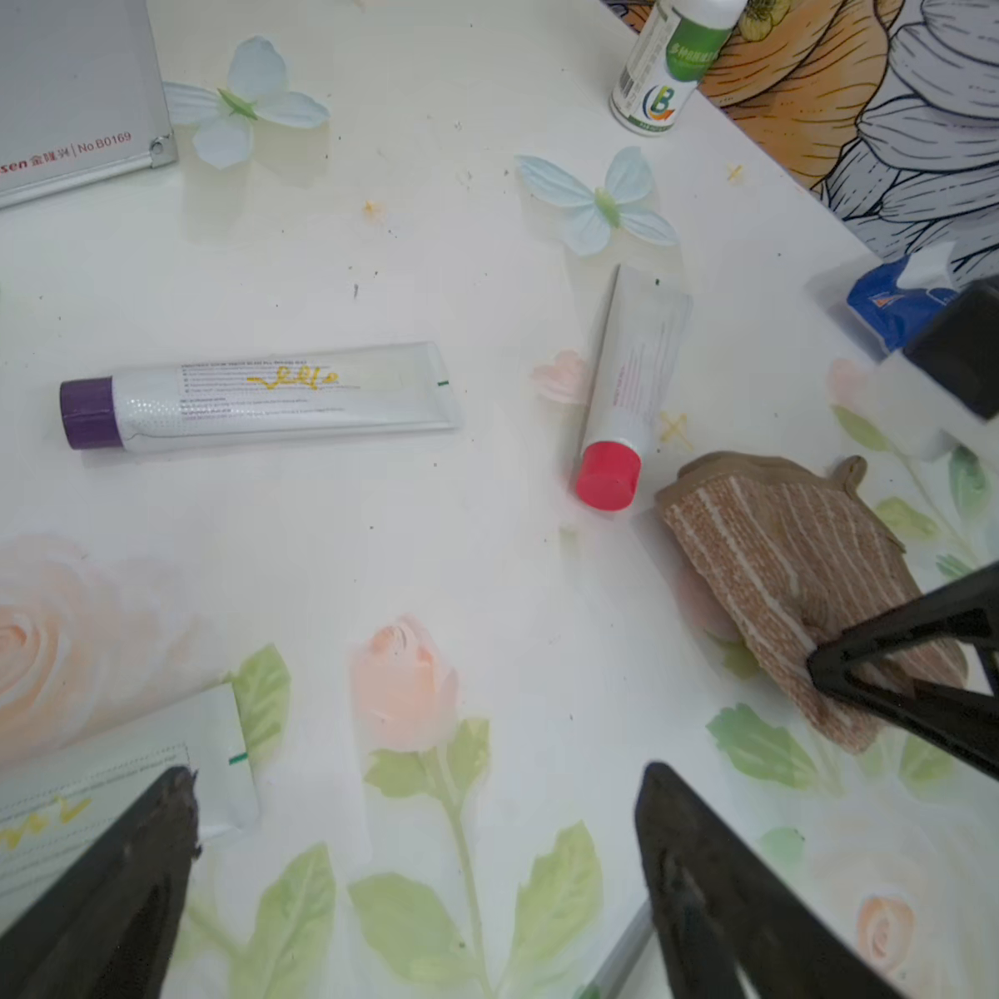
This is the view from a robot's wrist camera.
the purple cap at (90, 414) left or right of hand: Left
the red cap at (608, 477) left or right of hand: Right
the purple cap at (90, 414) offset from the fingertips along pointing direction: 15.2 cm
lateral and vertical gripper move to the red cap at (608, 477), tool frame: 8.3 cm to the right, 2.6 cm down
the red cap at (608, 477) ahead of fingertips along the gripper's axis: 17.2 cm
